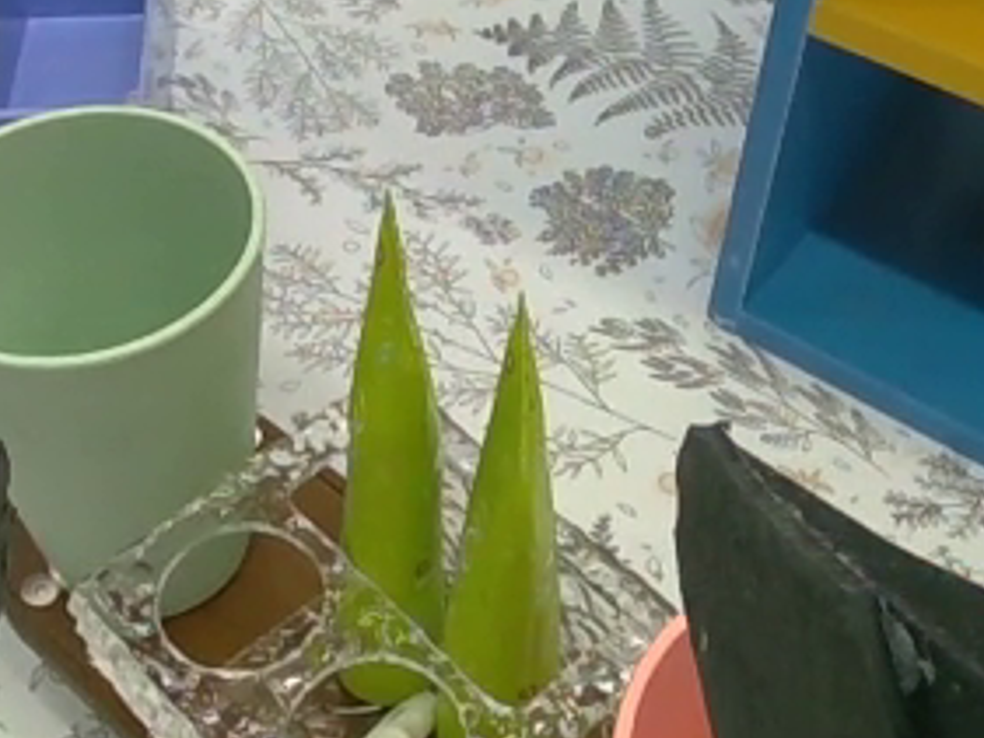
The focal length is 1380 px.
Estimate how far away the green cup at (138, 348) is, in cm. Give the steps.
Physical span: about 10.3 cm
Edge pixels: (7, 126), (216, 478)
Span in the image = sqrt((216 - 7)^2 + (478 - 126)^2) = 409 px
Distance from the camera = focal length * physical span / span in the image = 1380 * 10.3 / 409 = 34.8 cm
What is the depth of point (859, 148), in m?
0.513
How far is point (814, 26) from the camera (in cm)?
40.2
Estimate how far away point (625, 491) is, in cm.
45.1
